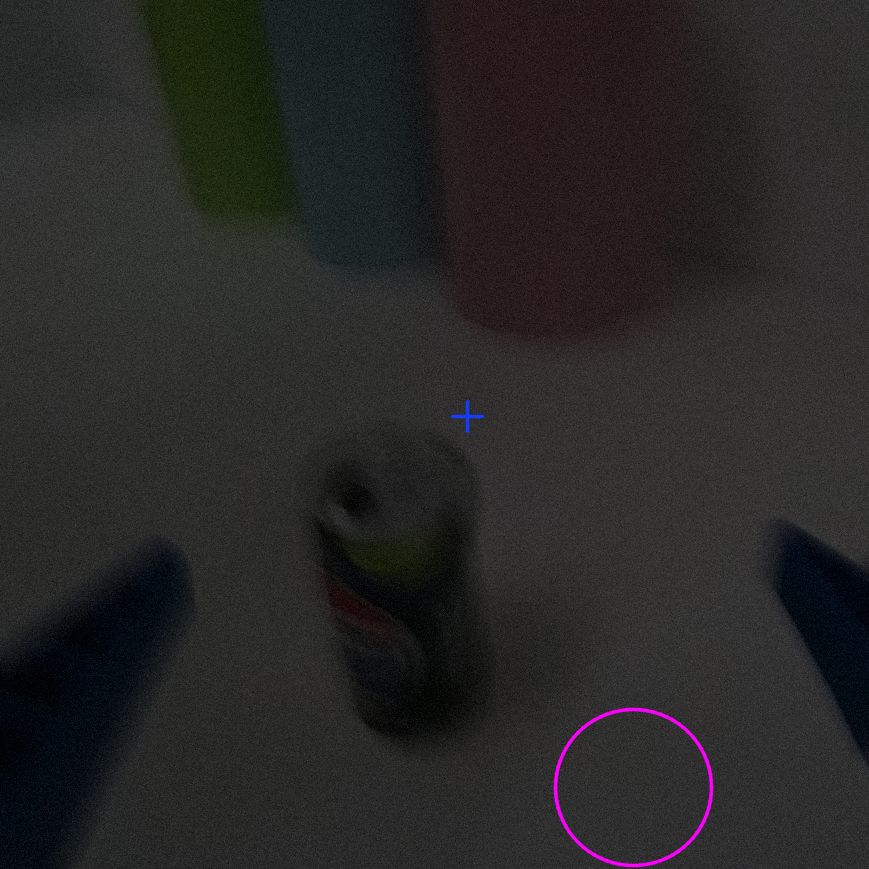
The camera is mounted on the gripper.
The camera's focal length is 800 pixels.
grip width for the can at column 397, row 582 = 51 millimetres.
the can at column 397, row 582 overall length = 115 millimetres.
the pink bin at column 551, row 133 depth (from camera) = 441 millimetres.
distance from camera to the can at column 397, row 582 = 235 millimetres.
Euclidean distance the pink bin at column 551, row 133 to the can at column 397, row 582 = 285 millimetres.
